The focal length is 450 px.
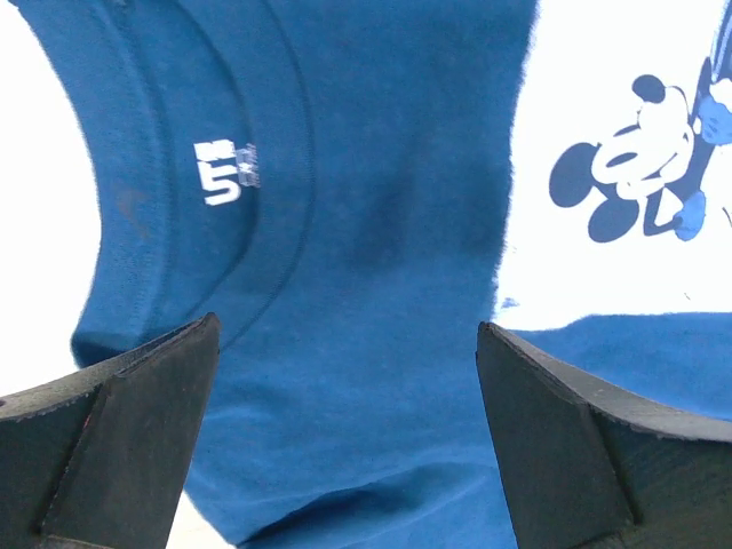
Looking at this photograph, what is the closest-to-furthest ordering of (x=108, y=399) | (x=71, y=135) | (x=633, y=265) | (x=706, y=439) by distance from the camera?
(x=706, y=439), (x=108, y=399), (x=71, y=135), (x=633, y=265)

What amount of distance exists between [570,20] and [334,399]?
19.0cm

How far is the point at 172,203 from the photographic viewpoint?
6.38 inches

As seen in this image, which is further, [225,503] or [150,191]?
[225,503]

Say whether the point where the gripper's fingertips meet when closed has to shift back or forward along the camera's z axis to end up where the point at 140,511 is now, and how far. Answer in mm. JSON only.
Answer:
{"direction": "back", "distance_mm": 51}

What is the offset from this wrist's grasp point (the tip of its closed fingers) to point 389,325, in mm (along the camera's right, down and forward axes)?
(18, 5, 59)

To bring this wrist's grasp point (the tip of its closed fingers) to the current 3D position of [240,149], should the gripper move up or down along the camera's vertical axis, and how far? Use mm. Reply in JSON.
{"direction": "up", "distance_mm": 64}

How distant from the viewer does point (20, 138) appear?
14.2 centimetres

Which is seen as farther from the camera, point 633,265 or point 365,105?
point 633,265

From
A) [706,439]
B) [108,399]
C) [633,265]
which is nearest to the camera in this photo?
[706,439]

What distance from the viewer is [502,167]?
0.186 meters

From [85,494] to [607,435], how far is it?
9.0 cm

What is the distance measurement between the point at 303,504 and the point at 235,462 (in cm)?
5.1

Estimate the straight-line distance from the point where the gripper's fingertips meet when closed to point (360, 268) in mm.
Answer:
48

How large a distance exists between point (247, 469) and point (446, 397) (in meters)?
0.108

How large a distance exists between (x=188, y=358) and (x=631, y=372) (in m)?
0.253

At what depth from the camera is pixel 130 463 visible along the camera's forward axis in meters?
0.095

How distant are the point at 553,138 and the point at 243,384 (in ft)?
0.566

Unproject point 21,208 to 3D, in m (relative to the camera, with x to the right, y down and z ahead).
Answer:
(-0.117, -0.023, 0.151)

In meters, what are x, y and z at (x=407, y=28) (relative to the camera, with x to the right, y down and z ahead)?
(0.015, -0.087, 0.155)

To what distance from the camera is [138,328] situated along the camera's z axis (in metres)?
0.179

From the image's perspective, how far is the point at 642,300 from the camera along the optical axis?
240 millimetres

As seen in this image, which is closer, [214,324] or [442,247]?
[214,324]

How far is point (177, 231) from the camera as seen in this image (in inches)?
6.57

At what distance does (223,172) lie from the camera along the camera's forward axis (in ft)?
0.531

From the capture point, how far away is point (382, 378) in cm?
22.1

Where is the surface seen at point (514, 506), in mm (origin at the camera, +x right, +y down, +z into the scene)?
(38, 58, 113)
